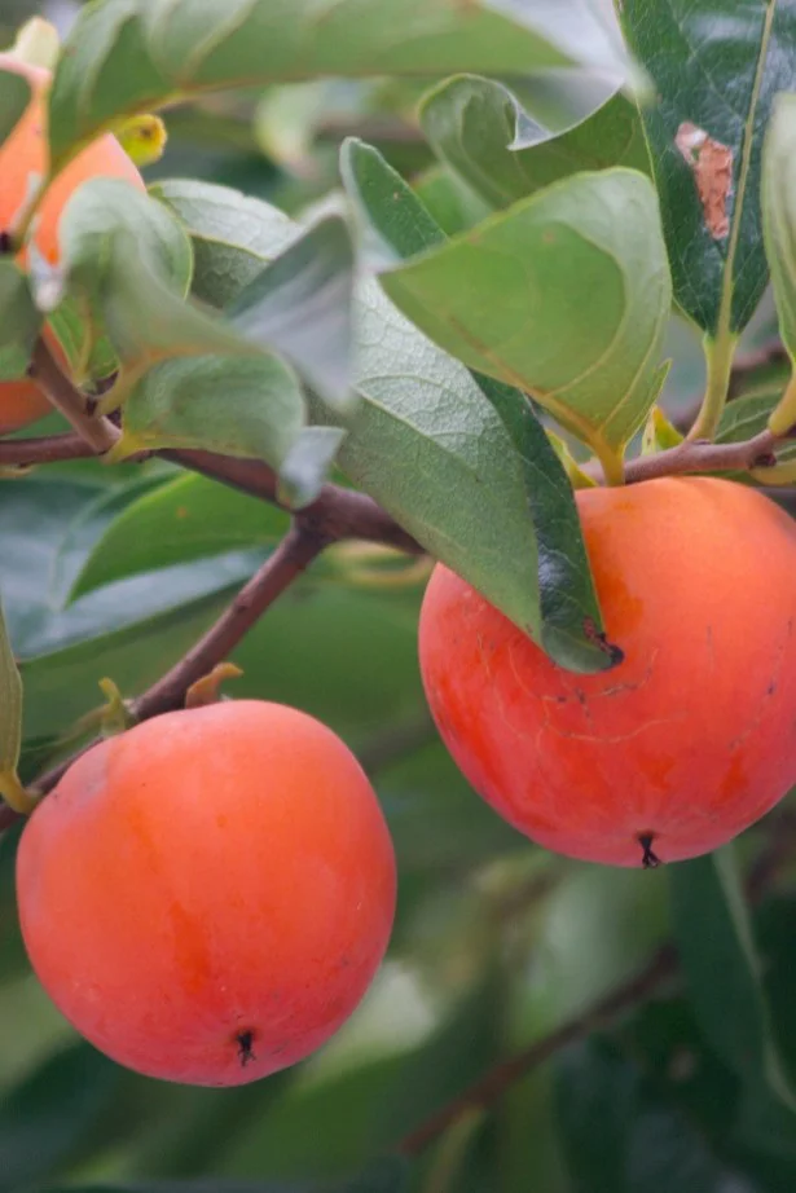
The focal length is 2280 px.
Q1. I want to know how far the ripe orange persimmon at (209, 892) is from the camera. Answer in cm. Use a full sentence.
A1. The distance from the camera to the ripe orange persimmon at (209, 892) is 40.6 cm.

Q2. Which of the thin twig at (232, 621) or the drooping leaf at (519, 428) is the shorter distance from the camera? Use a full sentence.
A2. In the comparison between the thin twig at (232, 621) and the drooping leaf at (519, 428), the closer to the camera is the drooping leaf.

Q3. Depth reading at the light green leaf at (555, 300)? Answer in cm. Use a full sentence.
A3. The z-distance from the camera to the light green leaf at (555, 300) is 36.7 cm.

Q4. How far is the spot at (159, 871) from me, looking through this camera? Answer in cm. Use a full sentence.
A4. The spot at (159, 871) appears at a camera distance of 40.7 cm.

